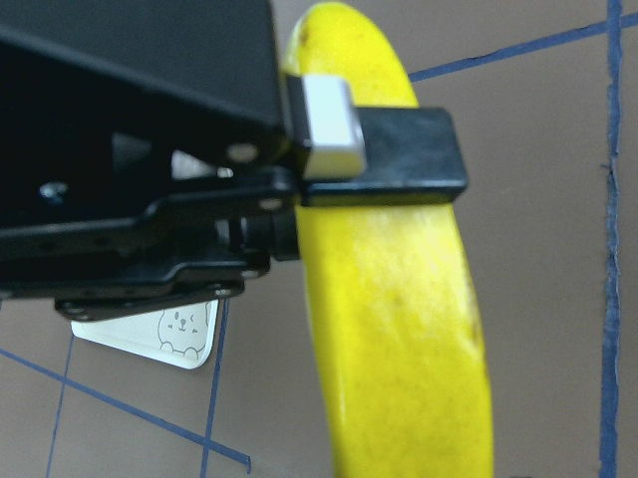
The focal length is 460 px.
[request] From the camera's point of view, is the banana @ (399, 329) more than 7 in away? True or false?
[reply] False
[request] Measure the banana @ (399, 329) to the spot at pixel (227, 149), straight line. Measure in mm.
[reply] 49 mm
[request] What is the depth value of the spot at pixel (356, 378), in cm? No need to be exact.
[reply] 9 cm
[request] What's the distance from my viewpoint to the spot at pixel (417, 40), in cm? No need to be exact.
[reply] 45 cm
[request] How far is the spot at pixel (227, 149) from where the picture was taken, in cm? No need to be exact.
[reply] 7 cm
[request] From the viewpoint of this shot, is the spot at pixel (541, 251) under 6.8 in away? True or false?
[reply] False
